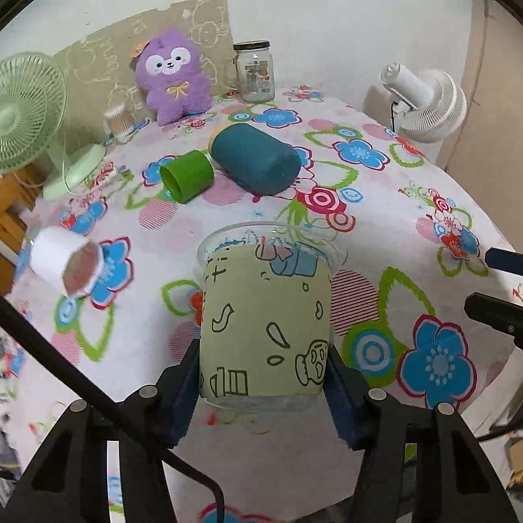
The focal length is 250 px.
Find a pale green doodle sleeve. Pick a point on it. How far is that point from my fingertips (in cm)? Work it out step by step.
Where the fingertips would meet: at (259, 345), depth ≈ 13.1 cm
Pale green doodle sleeve: at (264, 322), depth ≈ 9.4 cm
Forward = object depth - fingertip depth = 9.4 - 13.1 = -3.7 cm
Right of the fingertips ≈ 0.2 cm
Down from the fingertips ≈ -1.9 cm
Distance = √(forward² + right² + down²) = √((-3.7)² + 0.2² + (-1.9)²) = 4.2 cm
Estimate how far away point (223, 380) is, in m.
0.089
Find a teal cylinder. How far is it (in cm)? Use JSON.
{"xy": [253, 159], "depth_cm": 23.2}
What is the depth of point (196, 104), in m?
0.400
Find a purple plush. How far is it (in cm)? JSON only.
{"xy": [174, 76], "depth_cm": 33.5}
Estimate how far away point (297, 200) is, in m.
0.261
